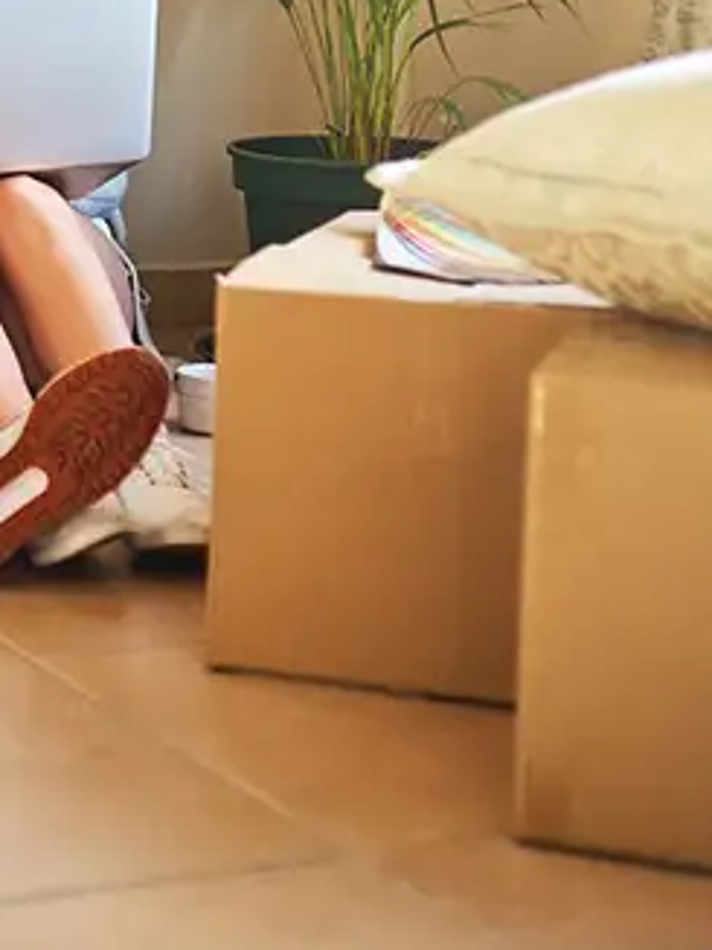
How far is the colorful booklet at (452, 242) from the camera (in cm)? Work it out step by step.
Opposite edges: (391, 161), (543, 285)
True size ≈ 16.1 cm
Apparent size = √((543 − 391)² + (285 − 161)²) = 196 px
Focal length ≈ 2580 px
Distance from the camera = focal length × true size / apparent size = 2580 × 16.1 / 196 = 211.9 cm
